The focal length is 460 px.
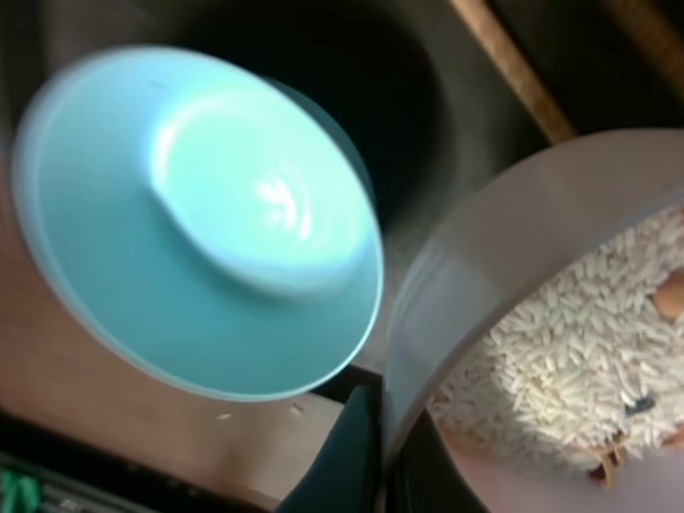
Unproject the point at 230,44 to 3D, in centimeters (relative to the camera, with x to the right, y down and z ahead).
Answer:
(-3.8, -7.3, 16.2)

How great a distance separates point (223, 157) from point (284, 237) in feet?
0.127

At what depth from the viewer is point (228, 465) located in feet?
0.909

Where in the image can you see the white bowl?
[570, 198]

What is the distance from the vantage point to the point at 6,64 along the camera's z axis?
18.0cm

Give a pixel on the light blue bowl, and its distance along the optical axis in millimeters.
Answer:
(198, 213), 196 millimeters

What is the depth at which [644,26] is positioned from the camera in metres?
0.127

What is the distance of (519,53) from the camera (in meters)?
0.139

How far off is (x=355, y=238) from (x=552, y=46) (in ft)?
0.306

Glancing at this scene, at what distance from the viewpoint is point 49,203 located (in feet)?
0.528

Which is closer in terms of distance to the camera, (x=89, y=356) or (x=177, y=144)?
(x=177, y=144)

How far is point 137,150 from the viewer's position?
181 mm

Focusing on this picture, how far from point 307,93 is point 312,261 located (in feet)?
0.215

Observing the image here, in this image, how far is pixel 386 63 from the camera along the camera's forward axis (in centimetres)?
15.2

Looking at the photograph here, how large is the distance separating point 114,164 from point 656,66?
7.30 inches

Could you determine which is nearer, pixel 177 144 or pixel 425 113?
pixel 425 113

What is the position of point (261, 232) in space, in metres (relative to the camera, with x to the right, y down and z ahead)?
(-0.032, -0.010, 0.193)

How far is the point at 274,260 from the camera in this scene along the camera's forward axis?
7.75 inches

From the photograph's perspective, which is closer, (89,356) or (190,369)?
(190,369)
